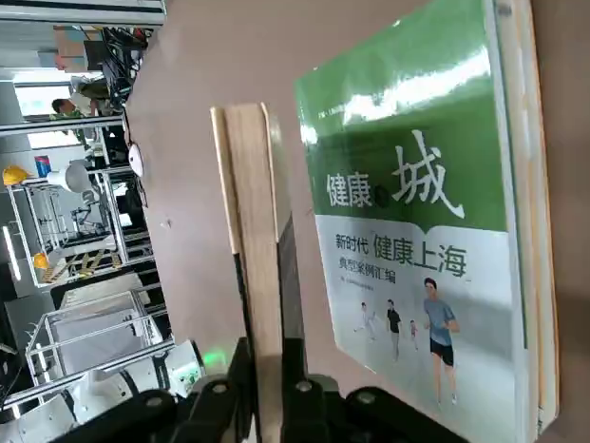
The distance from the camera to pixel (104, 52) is 56 in.
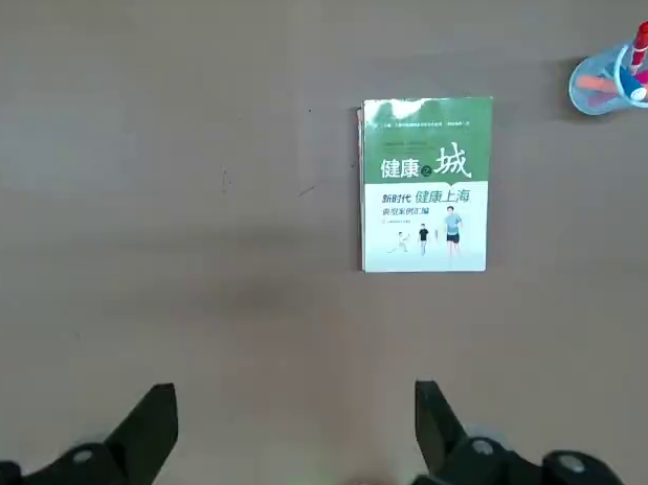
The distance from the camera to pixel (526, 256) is 25 in.
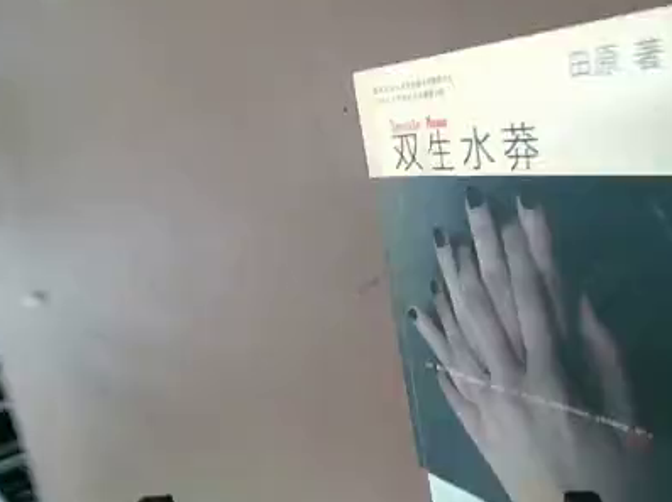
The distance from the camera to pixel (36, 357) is 56 in.
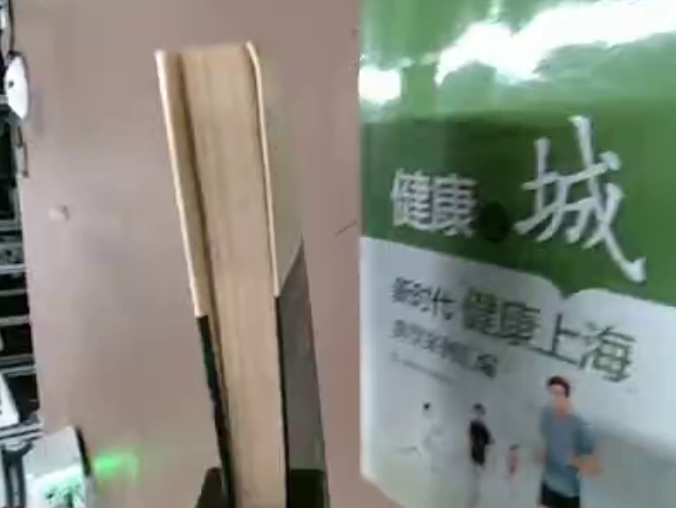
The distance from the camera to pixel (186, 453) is 29 in.
